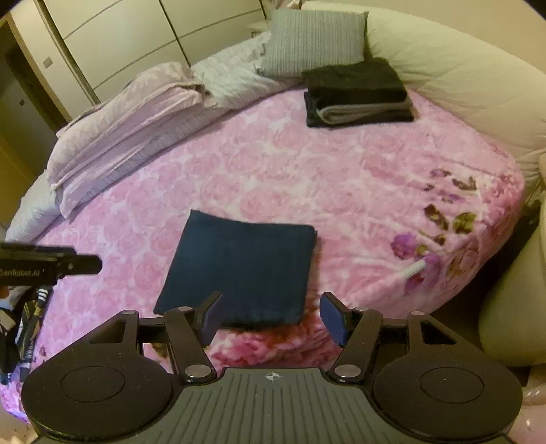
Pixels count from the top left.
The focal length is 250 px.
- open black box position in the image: not found
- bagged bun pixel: not in frame
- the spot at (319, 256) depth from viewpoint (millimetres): 470
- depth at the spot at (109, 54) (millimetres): 1415
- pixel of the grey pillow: (313, 40)
